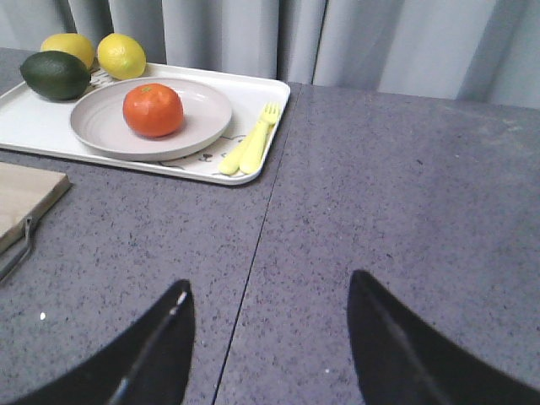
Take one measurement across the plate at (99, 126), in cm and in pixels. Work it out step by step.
Physical size ≈ 19.2 cm
Edge pixels: (70, 119), (230, 119)
Size in pixels = 230 - 70 = 160 px
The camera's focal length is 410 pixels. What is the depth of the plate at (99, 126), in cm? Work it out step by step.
Depth = focal length * physical size / size in pixels = 410 * 19.2 / 160 = 49.2 cm
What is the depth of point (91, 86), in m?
0.625
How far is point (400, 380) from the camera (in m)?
0.076
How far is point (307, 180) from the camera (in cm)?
47.3
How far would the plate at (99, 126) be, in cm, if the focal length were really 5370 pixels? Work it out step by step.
Depth = focal length * physical size / size in pixels = 5370 * 19.2 / 160 = 644.4 cm
